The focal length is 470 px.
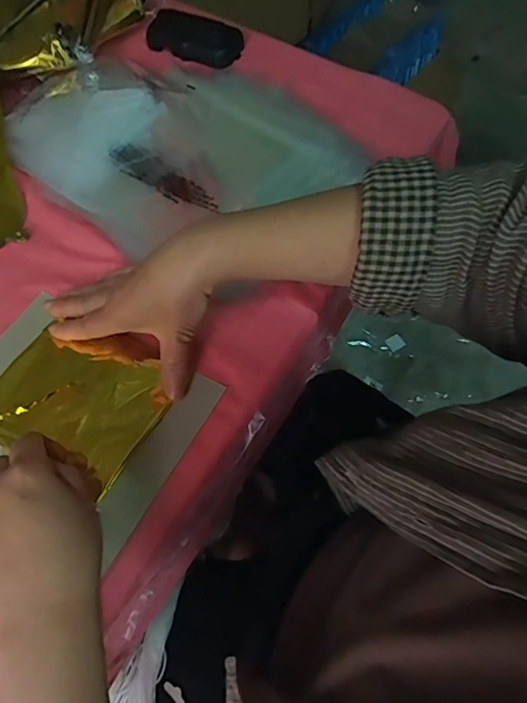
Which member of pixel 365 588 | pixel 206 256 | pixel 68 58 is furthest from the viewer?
pixel 68 58

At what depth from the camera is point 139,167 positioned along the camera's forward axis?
17.78 inches

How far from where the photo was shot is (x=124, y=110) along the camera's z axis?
475 mm

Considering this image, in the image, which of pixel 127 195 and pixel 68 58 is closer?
pixel 127 195

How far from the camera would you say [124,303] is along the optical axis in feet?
1.076

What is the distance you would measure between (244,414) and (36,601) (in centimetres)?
17.3

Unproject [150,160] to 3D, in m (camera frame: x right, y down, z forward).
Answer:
(-0.112, -0.188, 0.456)

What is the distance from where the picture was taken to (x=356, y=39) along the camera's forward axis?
3.566 ft

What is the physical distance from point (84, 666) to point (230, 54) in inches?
22.86

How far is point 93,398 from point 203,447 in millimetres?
97

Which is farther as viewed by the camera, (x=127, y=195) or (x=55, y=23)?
(x=55, y=23)

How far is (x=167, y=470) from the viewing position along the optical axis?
33.2 cm

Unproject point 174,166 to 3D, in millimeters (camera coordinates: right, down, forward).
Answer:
(-88, -181, 453)

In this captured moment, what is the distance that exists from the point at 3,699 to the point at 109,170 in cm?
41.6

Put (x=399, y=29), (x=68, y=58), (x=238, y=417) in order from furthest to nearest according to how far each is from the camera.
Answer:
1. (x=399, y=29)
2. (x=68, y=58)
3. (x=238, y=417)

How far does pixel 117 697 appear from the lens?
16.96 inches

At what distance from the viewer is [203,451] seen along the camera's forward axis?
0.336 meters

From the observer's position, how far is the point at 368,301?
327 mm

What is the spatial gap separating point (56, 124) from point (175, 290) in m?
0.266

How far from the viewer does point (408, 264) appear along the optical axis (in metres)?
0.295

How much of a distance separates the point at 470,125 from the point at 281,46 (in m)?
1.062

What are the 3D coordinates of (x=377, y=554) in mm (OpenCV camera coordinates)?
(64, 115, 266)

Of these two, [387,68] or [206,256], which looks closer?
[206,256]
